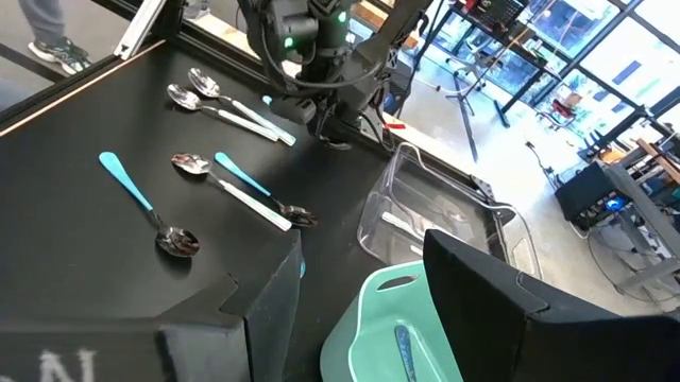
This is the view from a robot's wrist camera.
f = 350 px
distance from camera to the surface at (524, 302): 6 centimetres.
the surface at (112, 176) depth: 39 centimetres.
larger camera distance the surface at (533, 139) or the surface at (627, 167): The surface at (533, 139).
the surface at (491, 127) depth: 382 centimetres.
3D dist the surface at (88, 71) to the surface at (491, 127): 396 centimetres.
